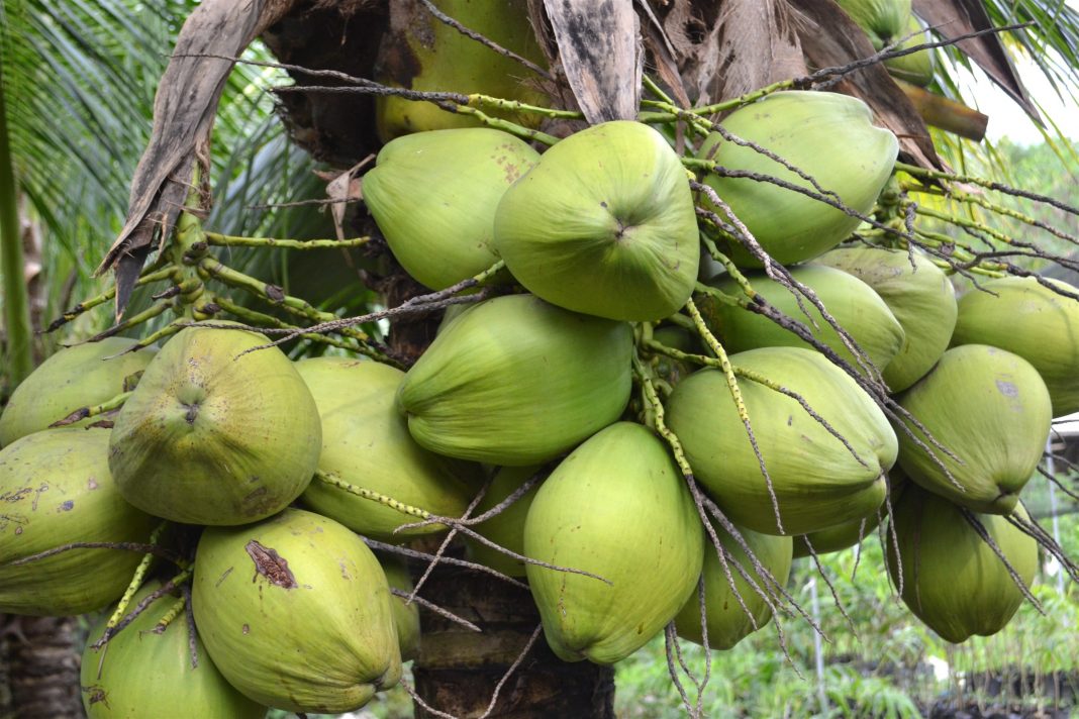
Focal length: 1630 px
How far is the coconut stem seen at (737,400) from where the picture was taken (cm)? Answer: 146 centimetres
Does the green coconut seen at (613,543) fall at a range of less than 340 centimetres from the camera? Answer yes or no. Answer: yes
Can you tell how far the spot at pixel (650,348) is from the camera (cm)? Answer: 162 centimetres
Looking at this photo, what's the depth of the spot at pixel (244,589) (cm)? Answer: 147 centimetres
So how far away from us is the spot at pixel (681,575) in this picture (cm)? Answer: 151 centimetres
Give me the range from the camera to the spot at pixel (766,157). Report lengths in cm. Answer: 160 centimetres
